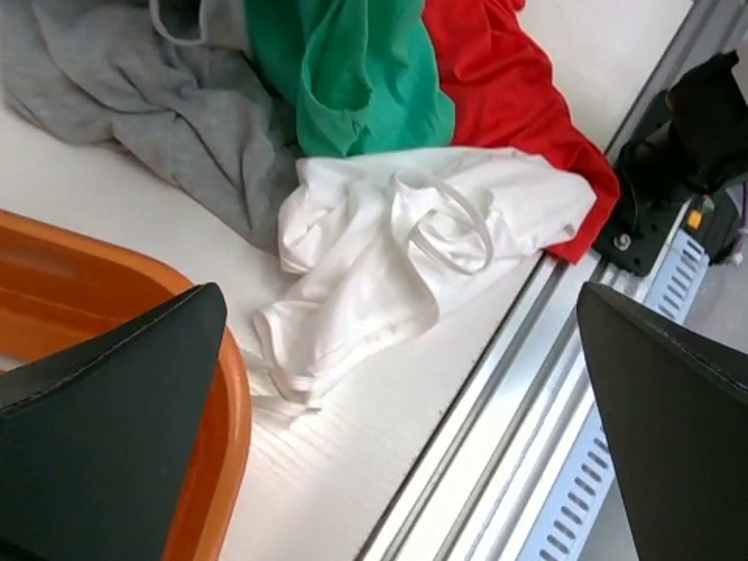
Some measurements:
Query: lateral offset of the orange basket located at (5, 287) from the gripper fingers in millimetres?
Result: 217 mm to the left
